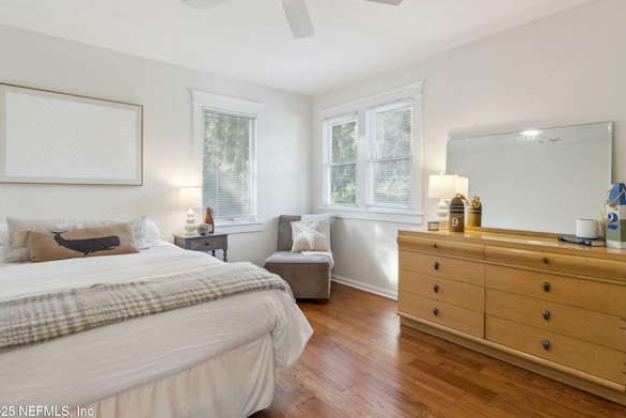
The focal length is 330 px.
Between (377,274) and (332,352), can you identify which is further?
(377,274)

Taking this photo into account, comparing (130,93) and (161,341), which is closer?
(161,341)

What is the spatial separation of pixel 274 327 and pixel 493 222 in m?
2.11

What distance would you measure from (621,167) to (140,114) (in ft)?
13.4

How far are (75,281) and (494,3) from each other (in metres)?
3.24

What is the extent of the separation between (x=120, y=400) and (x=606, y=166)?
317 cm

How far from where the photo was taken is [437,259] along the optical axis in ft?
8.82

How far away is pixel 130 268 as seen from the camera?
199 cm

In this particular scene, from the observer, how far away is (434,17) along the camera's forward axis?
2546 millimetres

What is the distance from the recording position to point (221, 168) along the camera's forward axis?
4006 mm

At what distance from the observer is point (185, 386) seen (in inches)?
59.5

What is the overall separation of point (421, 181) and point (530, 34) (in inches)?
60.0

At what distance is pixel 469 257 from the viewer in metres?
2.48

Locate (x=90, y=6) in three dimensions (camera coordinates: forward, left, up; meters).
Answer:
(2.45, 1.66, 1.51)

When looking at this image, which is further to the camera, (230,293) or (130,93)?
(130,93)

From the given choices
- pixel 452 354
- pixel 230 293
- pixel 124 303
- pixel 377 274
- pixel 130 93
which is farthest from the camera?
pixel 377 274

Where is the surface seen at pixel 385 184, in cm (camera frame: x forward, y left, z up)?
(387, -86, 29)

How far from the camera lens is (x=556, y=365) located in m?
2.05

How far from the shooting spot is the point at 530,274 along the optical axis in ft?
7.10

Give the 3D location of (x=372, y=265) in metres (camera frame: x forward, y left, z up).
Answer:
(3.94, -0.72, -0.68)

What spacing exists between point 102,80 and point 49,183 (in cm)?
106

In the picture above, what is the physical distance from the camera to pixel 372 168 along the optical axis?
400 centimetres

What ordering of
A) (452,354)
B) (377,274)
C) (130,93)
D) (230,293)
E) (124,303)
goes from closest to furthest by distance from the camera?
(124,303) < (230,293) < (452,354) < (130,93) < (377,274)
